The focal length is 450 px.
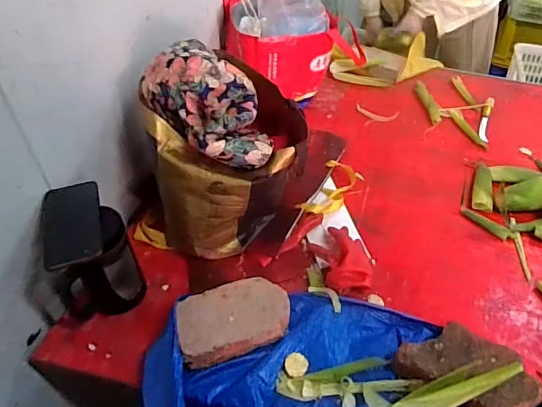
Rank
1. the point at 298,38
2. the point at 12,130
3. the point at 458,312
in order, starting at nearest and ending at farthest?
the point at 12,130 → the point at 458,312 → the point at 298,38

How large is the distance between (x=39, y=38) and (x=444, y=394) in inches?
31.23

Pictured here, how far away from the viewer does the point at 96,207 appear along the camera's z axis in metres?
0.768

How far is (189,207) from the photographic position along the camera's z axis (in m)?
0.818

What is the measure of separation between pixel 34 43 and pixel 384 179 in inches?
28.97

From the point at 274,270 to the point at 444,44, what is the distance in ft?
4.369

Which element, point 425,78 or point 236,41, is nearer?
point 236,41

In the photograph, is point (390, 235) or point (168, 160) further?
point (390, 235)

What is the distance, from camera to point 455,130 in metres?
1.202

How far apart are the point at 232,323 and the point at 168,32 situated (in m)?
0.635

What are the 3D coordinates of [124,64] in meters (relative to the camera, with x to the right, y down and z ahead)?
(-0.274, -0.270, 0.905)

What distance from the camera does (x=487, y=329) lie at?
2.527 feet

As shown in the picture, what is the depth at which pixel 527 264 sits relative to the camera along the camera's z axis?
33.79 inches

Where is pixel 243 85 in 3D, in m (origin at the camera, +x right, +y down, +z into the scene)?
(-0.044, -0.209, 0.799)

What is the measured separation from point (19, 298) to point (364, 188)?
2.211 ft

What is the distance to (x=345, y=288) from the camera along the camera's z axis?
82.7cm

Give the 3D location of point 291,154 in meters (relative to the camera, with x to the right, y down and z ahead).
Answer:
(0.038, -0.084, 0.765)

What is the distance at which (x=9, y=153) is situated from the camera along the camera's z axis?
2.375 ft

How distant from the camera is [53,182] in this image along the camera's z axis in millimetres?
806

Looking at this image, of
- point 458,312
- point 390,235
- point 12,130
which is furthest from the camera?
point 390,235

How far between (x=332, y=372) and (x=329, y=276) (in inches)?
6.85

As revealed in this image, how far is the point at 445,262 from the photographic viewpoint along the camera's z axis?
2.894 ft
